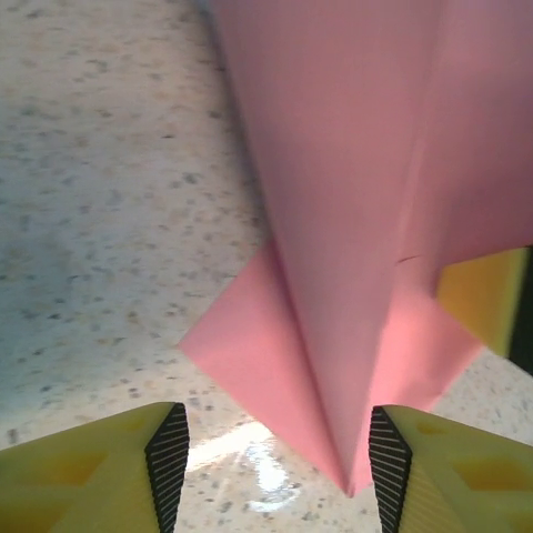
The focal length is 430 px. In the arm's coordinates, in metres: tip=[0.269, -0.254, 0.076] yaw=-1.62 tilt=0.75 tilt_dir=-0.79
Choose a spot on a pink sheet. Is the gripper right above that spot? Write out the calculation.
Pink sheet: at (402, 119)
Where the gripper would land: (178, 373)
Offset right in the picture: about 0.073 m
Offset up in the picture: about 0.094 m
Picture right, in the arm's axes = (cos(yaw), sin(yaw)) = (cos(-1.62), sin(-1.62)) = (-0.049, -0.999)
Picture up, in the arm's axes = (-sin(yaw), cos(yaw)) = (0.999, -0.049)
Move = offset right * picture right + offset up * picture up = 0.073 * (-0.049, -0.999) + 0.094 * (0.999, -0.049) = (0.090, -0.078) m
Goal = tip + move = (0.269, -0.254) + (0.090, -0.078) = (0.359, -0.332) m
Length of the move = sqrt(0.090^2 + (-0.078)^2) = 0.119 m
Lined up (within 0.02 m)? 0.119 >= 0.02, so no
